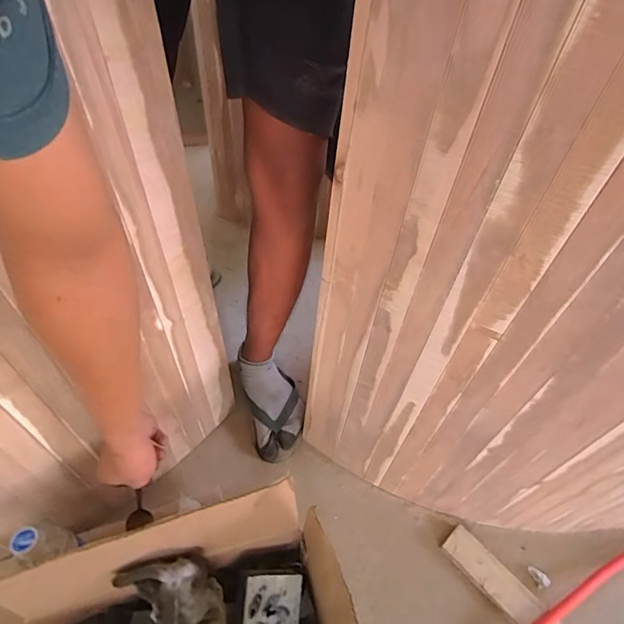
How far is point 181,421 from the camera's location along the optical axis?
72.2 centimetres

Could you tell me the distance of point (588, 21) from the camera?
22.5 cm

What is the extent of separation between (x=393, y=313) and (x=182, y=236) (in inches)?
10.13

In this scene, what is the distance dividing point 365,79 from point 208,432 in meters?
0.688

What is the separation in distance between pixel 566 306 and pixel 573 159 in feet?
0.416

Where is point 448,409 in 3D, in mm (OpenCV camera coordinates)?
(166, 119, 508)

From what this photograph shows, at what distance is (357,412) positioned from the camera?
0.629m

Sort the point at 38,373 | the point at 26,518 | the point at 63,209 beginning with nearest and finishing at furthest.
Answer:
the point at 63,209
the point at 38,373
the point at 26,518

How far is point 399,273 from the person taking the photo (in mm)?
407

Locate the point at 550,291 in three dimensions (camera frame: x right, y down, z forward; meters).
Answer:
(0.194, -0.016, 0.340)

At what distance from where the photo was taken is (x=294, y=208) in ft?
1.812

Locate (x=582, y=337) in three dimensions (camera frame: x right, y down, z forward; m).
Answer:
(0.236, 0.023, 0.364)

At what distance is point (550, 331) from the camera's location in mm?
370

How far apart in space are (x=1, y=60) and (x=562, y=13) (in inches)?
10.62

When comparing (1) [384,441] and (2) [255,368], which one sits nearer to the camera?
(1) [384,441]

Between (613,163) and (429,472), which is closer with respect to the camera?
(613,163)

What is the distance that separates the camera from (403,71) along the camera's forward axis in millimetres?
294

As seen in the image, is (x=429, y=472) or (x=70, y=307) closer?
(x=70, y=307)

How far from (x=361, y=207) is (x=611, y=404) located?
317 mm

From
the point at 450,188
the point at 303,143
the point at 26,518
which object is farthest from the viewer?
the point at 26,518

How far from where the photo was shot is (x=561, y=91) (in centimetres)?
25.0

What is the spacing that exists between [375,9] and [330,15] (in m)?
0.196

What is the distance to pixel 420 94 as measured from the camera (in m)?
0.296
